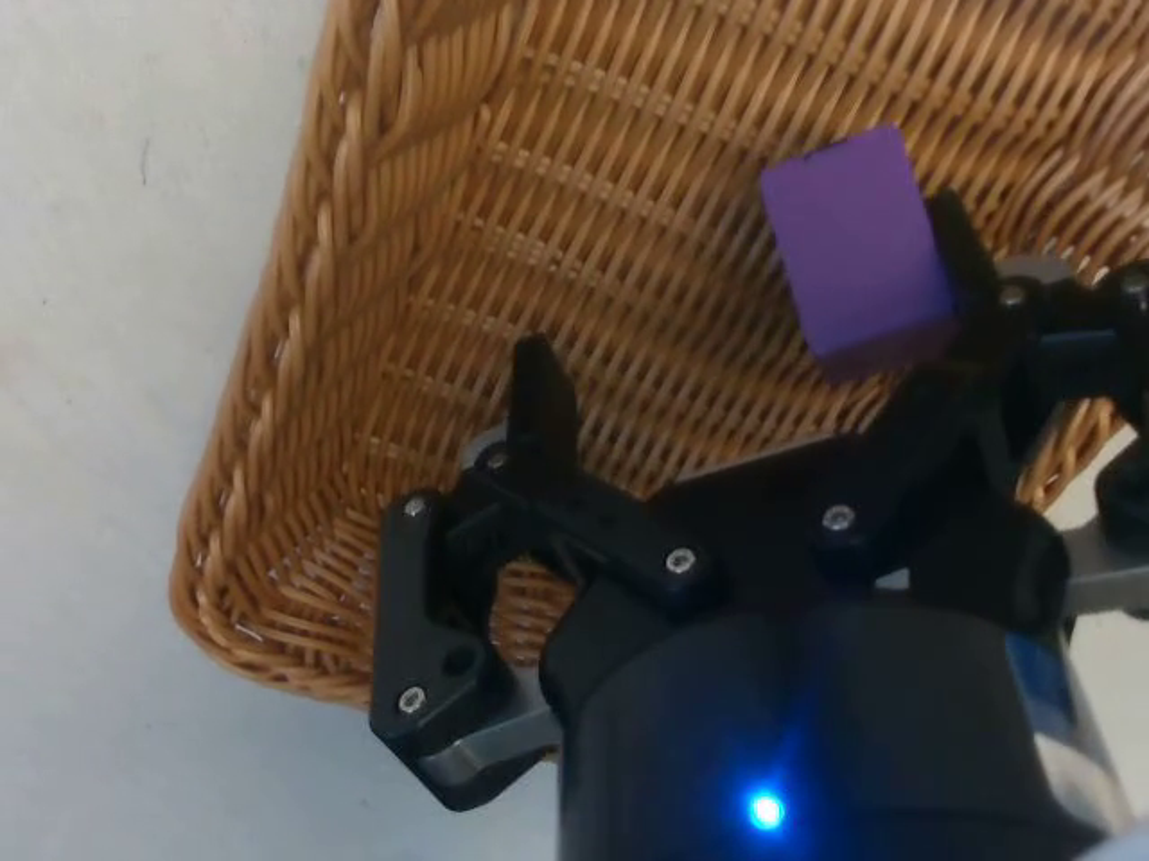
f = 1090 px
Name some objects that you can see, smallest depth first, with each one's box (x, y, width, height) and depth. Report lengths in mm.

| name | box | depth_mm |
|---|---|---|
| purple block | [761, 126, 194, 252] | 210 |
| brown wicker basket | [171, 0, 978, 705] | 278 |

